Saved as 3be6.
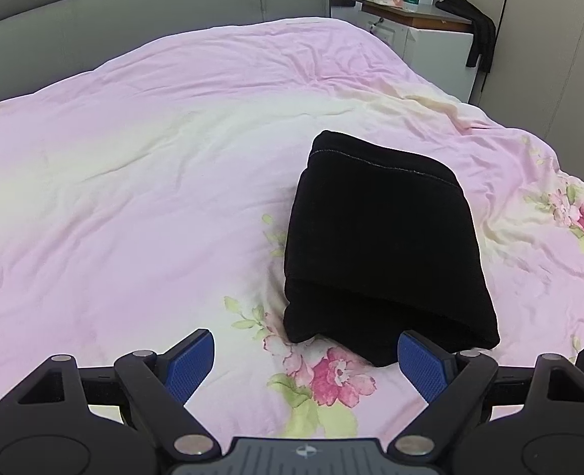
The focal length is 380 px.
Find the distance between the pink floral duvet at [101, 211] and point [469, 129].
0.74 m
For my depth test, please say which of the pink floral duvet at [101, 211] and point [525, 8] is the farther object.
point [525, 8]
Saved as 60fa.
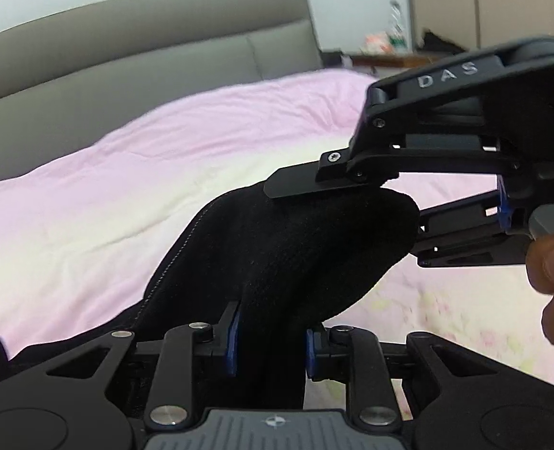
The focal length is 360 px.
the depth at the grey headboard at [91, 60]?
0.98 m
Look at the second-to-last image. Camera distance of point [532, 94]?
1.51 m
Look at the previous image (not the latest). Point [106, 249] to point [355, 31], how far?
0.97 m
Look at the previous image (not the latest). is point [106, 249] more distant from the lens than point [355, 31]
nope
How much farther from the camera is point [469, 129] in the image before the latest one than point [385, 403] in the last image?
0.67 m
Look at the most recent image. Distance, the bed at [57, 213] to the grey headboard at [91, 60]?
0.72 m
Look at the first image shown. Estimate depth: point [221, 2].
1.10 m
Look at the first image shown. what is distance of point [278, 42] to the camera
0.93 m
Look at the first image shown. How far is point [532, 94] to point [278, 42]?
1.39 m
